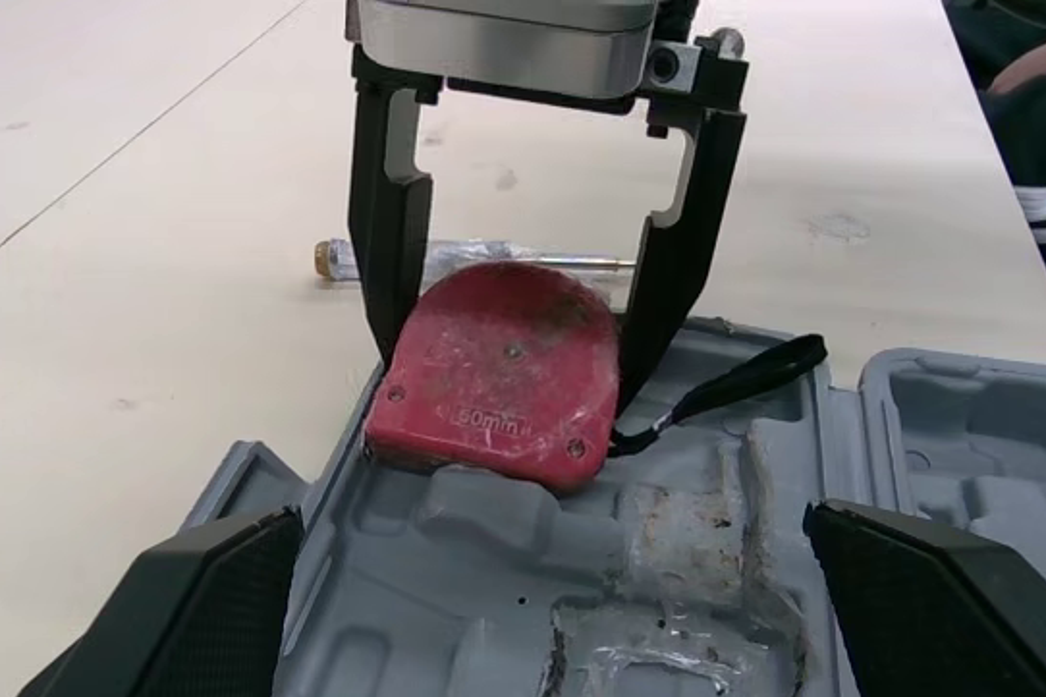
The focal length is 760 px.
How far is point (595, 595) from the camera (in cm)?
17.1
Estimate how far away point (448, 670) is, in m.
0.161
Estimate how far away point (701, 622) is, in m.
0.168
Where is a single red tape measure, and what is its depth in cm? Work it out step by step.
Pixel: (500, 375)
Edges: (394, 349), (618, 390)
Size in the image = sqrt((618 - 394)^2 + (390 - 349)^2) = 228 px
Actual size: about 5.6 cm
Depth = focal length * actual size / size in the image = 760 * 5.6 / 228 = 18.7 cm
